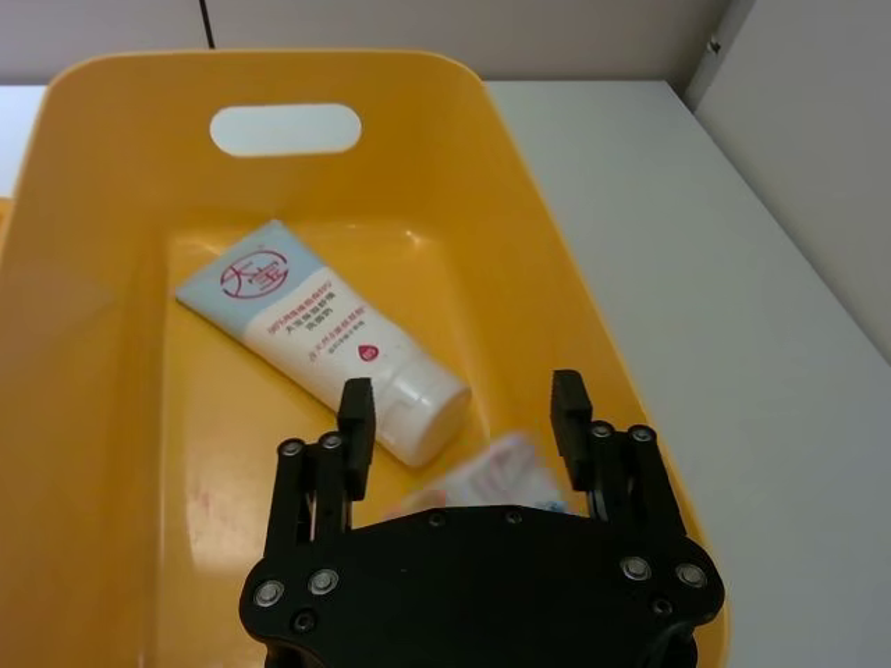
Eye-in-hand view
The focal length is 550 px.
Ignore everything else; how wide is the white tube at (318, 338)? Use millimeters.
54 millimeters
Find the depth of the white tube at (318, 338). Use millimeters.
270 millimeters
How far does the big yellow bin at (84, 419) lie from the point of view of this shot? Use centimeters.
21.0 centimeters
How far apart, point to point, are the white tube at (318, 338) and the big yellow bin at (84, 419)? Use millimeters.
102 millimeters
